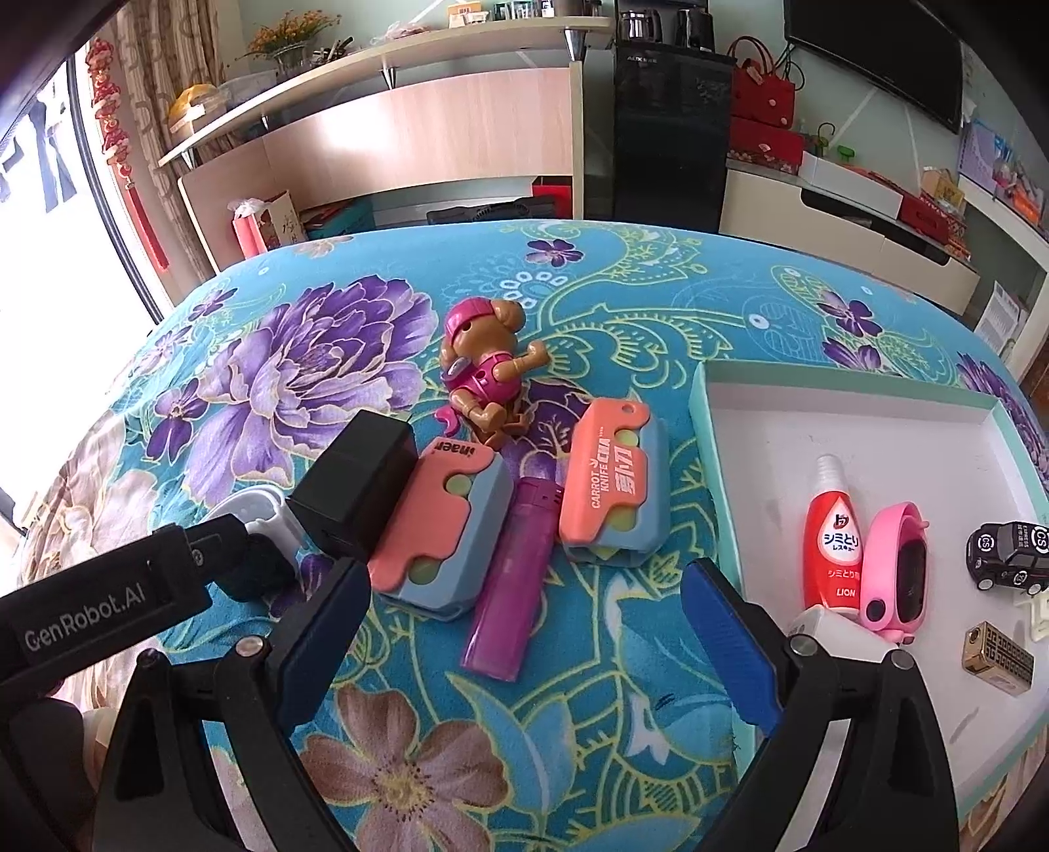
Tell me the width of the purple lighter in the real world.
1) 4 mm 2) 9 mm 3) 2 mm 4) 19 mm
4
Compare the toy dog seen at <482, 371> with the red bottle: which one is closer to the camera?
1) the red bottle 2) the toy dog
1
